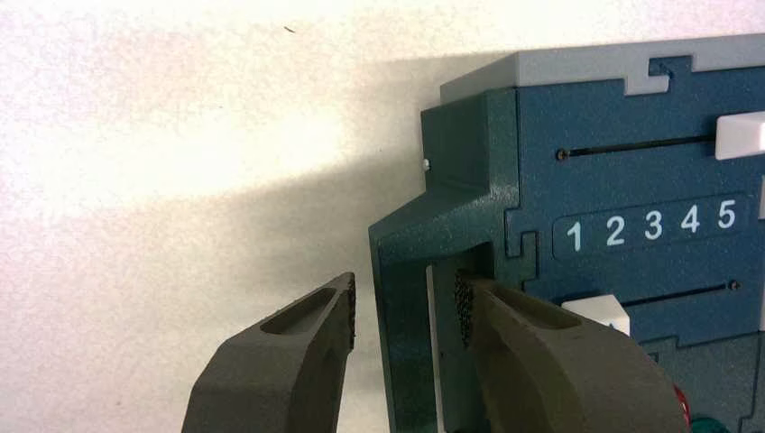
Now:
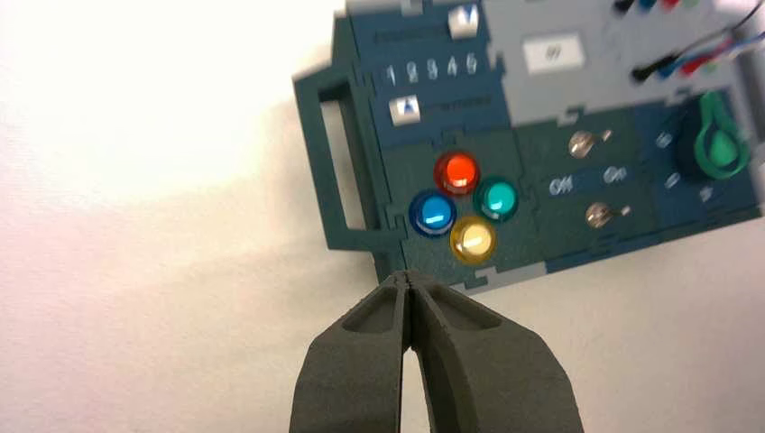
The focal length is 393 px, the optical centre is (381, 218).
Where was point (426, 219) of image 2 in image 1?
out of view
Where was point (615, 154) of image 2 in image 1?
out of view
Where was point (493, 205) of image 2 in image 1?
out of view
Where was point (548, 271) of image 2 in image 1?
out of view
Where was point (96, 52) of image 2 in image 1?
out of view
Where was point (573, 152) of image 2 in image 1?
out of view
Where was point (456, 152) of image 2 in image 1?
hidden
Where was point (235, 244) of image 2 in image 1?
hidden
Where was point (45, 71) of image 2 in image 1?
out of view
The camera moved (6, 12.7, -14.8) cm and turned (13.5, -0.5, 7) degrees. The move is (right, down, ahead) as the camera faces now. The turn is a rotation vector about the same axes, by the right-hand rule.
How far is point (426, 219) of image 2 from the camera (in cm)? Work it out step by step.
In image 1: out of view, so can't triangulate
Depth ≈ 26.1 cm
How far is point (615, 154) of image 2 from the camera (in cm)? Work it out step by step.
In image 1: out of view, so can't triangulate
Depth ≈ 29.8 cm
